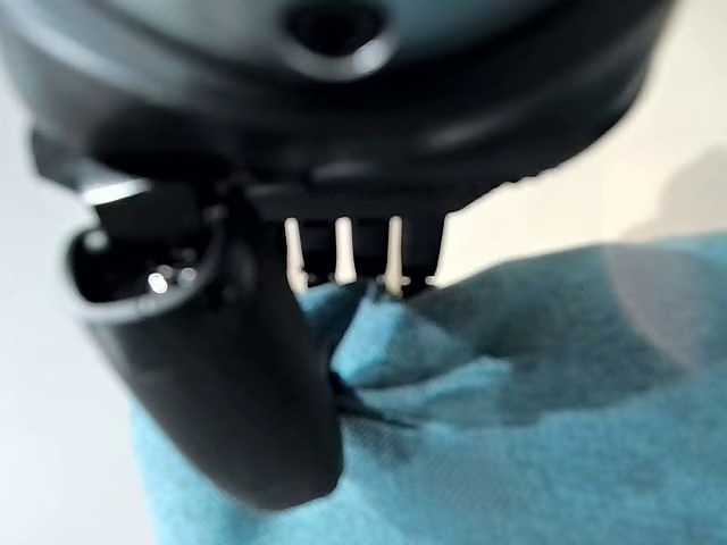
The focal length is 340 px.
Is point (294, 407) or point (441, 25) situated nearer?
point (441, 25)

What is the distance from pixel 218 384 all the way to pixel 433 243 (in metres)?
0.077

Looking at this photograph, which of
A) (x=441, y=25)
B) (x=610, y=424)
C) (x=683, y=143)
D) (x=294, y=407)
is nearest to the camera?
(x=441, y=25)

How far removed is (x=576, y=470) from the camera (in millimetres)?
100

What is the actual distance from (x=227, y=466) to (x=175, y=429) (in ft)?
0.047

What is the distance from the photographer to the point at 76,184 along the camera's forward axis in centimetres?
5.6

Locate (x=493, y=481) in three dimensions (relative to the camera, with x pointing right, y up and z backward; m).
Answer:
(0.040, -0.060, -0.105)

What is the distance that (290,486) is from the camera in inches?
3.17

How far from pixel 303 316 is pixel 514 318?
6.7 cm

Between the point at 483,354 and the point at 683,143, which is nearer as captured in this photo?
the point at 483,354

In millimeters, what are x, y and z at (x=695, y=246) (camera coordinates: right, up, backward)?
(116, 13, -118)

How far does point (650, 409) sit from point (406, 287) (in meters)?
0.079

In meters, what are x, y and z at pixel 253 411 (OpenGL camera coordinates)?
(-0.021, -0.025, -0.066)

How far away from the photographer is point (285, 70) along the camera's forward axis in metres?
0.047

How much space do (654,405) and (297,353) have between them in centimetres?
10.2

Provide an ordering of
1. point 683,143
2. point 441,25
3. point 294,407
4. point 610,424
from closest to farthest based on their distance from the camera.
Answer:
1. point 441,25
2. point 294,407
3. point 610,424
4. point 683,143

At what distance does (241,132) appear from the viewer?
5.3cm

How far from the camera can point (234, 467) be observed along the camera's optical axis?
72 millimetres

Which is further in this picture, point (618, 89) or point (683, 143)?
point (683, 143)

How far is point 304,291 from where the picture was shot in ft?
0.400

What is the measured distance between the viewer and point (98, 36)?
0.041 meters

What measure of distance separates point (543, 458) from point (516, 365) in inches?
1.12

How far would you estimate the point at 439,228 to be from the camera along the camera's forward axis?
107 mm
